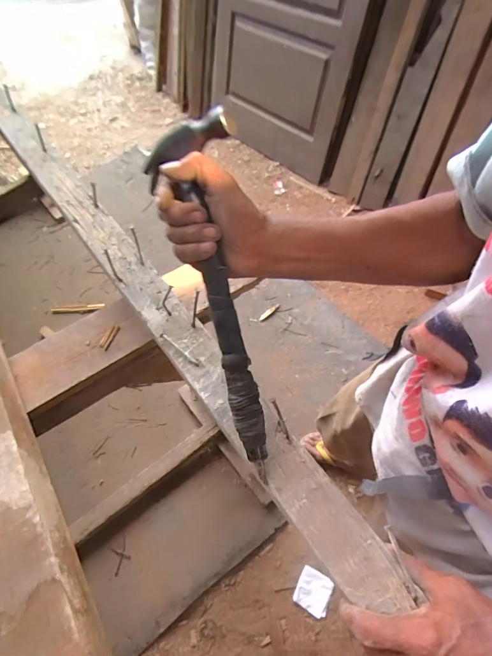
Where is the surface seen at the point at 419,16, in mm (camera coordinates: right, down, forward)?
(544, -977, 1131)

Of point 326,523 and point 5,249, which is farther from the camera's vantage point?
point 5,249

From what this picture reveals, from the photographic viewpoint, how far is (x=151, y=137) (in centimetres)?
221.6

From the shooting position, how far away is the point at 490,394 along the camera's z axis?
25.3cm

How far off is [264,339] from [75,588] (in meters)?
1.097

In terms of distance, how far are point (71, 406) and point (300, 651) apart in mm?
893

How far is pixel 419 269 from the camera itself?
37.6 cm

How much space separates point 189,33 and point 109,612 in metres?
1.951

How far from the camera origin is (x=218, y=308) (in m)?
0.350

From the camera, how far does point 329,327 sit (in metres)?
1.429

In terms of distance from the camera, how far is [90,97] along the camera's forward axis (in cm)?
237.3

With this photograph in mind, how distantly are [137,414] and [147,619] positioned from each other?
0.574 metres

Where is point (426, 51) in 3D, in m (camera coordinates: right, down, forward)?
(0.593, -0.907, 1.186)

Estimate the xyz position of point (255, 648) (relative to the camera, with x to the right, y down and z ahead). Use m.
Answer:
(0.024, 0.835, 0.942)

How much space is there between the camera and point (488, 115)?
46.55 inches

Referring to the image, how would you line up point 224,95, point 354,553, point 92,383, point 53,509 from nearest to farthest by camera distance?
point 354,553 < point 53,509 < point 92,383 < point 224,95

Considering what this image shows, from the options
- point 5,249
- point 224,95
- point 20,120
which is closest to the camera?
point 20,120

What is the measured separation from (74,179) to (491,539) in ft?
2.394

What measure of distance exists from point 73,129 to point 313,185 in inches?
62.81

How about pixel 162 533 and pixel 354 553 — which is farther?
pixel 162 533

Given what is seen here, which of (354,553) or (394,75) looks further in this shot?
(394,75)

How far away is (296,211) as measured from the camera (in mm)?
1744

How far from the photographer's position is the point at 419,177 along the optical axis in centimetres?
141.7
